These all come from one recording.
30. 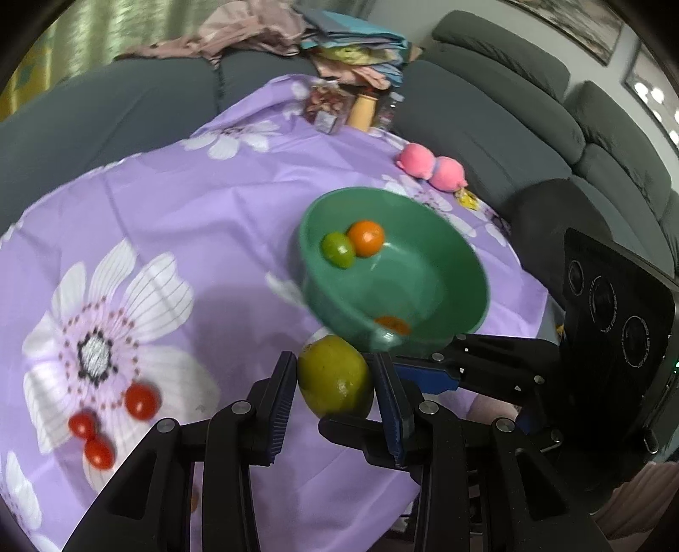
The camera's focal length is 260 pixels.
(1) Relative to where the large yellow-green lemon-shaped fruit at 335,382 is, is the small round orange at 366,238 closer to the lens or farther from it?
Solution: farther
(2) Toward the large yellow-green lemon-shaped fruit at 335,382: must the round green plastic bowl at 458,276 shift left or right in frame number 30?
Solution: left
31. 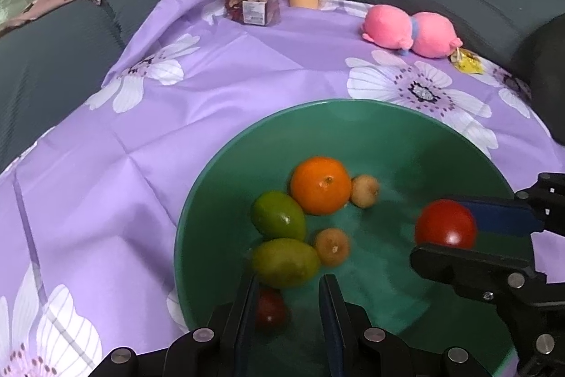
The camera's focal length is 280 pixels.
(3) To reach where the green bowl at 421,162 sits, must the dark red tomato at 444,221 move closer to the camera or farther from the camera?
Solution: farther
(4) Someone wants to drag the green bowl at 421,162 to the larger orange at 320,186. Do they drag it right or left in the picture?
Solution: left
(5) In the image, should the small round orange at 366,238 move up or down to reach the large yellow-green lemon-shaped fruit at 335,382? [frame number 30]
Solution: down
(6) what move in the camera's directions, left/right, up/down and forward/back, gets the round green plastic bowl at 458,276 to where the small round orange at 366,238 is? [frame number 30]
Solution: 4.4 inches to the left, 1.8 inches up and 0.5 inches forward
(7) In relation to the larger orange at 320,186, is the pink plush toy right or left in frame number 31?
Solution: right
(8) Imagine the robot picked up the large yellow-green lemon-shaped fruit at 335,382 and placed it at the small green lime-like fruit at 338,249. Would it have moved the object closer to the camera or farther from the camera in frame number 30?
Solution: farther
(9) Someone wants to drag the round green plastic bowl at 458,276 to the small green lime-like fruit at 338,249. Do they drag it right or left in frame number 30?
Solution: left
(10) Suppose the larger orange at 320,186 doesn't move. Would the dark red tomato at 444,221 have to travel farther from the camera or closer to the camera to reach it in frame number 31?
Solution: farther
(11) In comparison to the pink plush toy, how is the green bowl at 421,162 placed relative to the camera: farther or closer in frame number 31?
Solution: closer
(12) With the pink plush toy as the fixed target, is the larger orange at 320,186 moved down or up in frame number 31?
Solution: up
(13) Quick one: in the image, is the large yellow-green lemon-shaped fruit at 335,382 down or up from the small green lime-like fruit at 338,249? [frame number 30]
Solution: down
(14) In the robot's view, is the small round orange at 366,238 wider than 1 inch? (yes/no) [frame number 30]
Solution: yes
